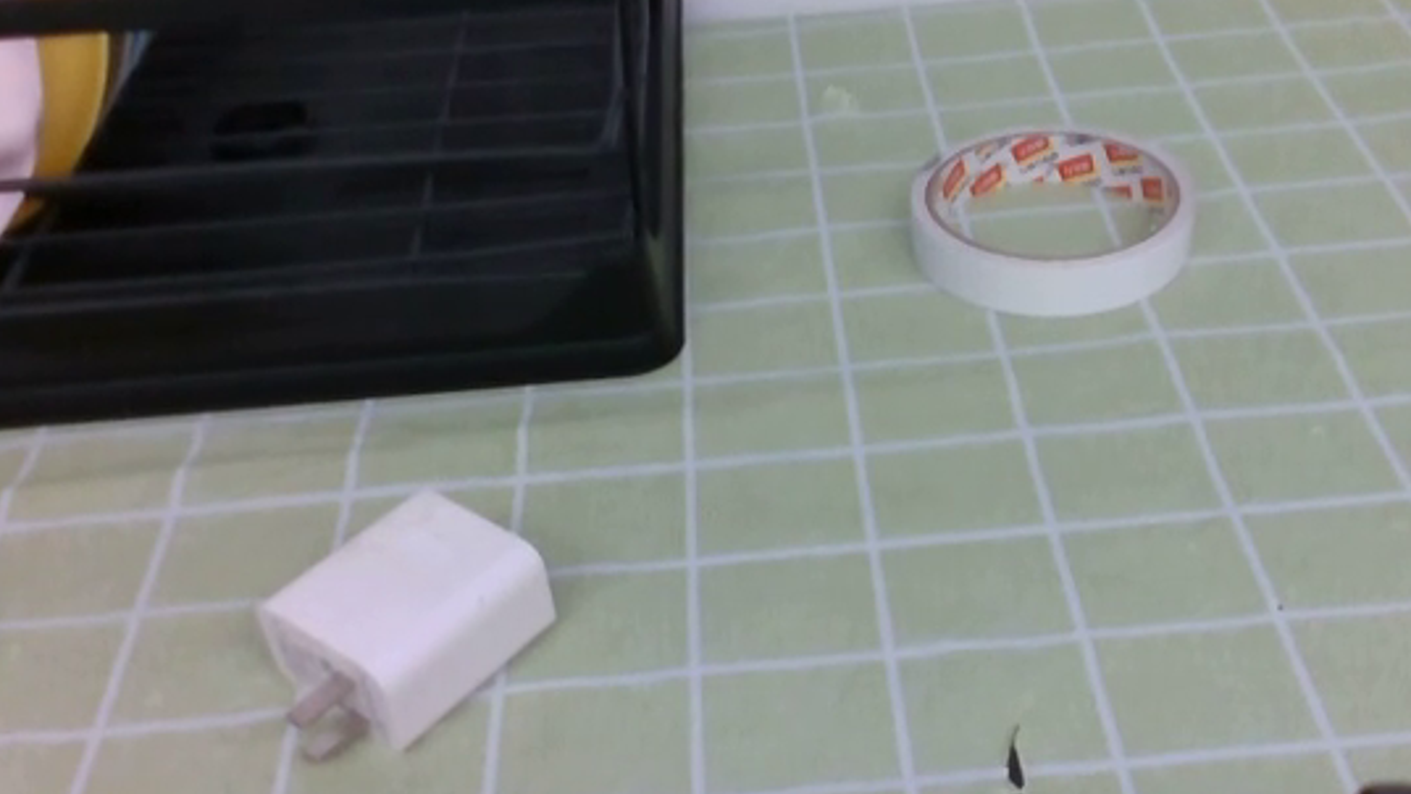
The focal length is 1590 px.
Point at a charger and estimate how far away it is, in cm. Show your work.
Location: (405, 619)
Edges: (292, 705), (525, 539)
Apparent span = sqrt((525 - 292)**2 + (705 - 539)**2) = 286 px
Real span ~ 6.6 cm
Depth = focal length * real span / apparent span = 1590 * 6.6 / 286 = 36.7 cm
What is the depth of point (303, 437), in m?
0.466
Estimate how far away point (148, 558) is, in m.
0.429
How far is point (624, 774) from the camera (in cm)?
37.2
